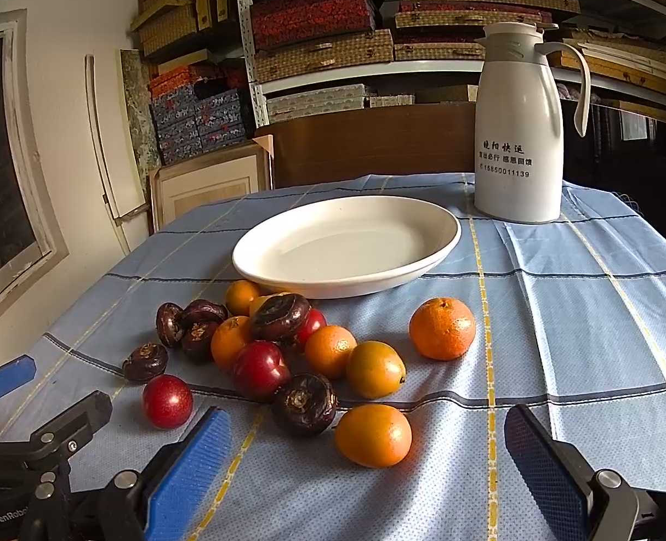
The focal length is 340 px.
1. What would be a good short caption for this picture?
Colourful fruit on a blue tablecloth
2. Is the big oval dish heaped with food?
No, the dish is empty.
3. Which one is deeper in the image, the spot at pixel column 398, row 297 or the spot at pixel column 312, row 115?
The spot at pixel column 312, row 115
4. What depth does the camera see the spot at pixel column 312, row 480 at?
0.16 m
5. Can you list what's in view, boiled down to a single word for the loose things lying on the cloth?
Produce
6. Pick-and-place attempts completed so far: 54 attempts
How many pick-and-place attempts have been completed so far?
54 attempts
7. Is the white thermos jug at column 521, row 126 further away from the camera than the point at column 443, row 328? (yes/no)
Yes
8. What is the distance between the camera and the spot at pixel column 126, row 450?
0.19 m
